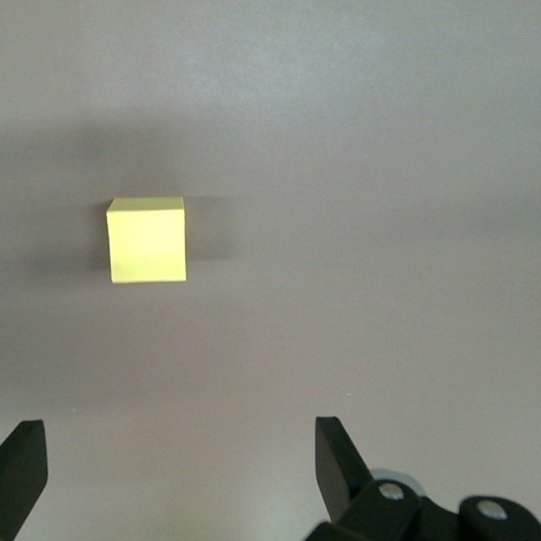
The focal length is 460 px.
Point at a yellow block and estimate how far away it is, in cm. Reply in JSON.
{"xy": [146, 225], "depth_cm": 36.3}
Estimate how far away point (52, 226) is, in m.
0.417
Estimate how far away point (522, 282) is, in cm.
46.9
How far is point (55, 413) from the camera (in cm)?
48.3
